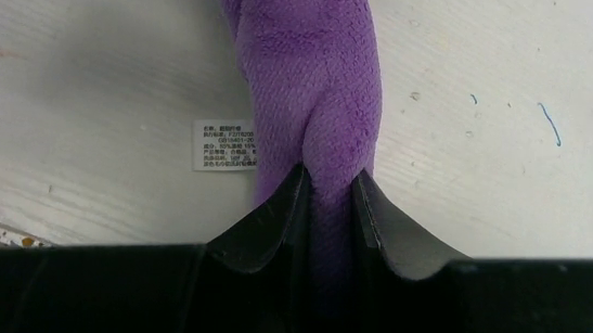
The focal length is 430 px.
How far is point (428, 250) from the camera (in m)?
0.078
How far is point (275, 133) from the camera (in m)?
0.135
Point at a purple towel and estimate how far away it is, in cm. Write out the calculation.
Location: (299, 65)
Opposite edges: (254, 108), (380, 84)
Size in pixels = √((380 − 254)² + (108 − 84)²) = 128 px
Physical size ≈ 4.1 cm
Depth = focal length × physical size ÷ size in pixels = 430 × 4.1 ÷ 128 = 13.8 cm
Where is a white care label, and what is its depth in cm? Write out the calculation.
Location: (223, 145)
Opposite edges: (224, 120), (224, 170)
Size in pixels = 170 − 120 = 50 px
Physical size ≈ 2.0 cm
Depth = focal length × physical size ÷ size in pixels = 430 × 2.0 ÷ 50 = 17.2 cm
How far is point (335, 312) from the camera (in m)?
0.114
